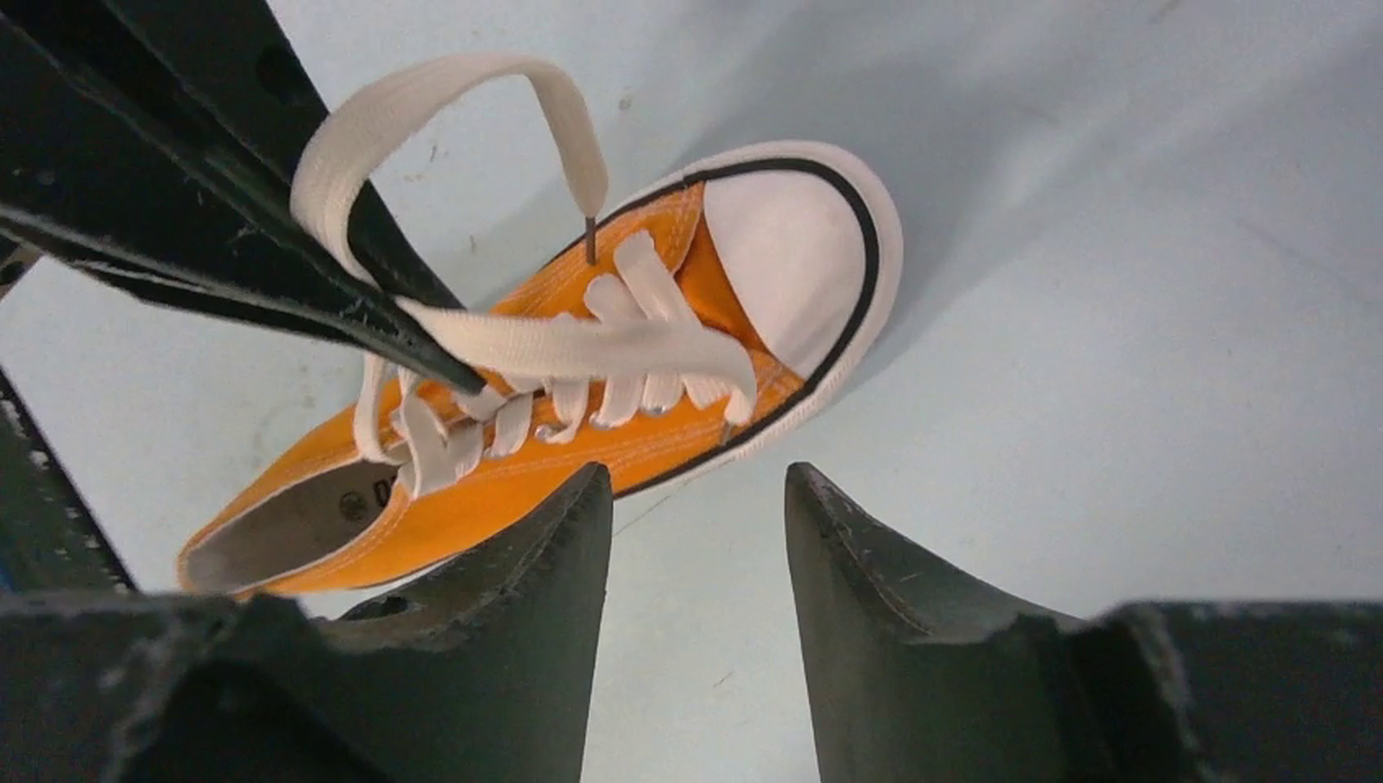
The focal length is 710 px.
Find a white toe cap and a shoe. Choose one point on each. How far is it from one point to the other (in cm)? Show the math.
White toe cap: pixel (780, 216), depth: about 19.2 cm
Shoe: pixel (751, 318), depth: about 19.8 cm
Offset in the image plane: about 2.9 cm
Depth offset = 19.8 - 19.2 = 0.6 cm
Straight-line distance = sqrt(offset in the image plane^2 + depth offset^2) = sqrt(2.9^2 + 0.6^2) = 3.0 cm
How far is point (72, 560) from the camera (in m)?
0.337
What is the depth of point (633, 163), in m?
0.245
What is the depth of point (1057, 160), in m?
0.212
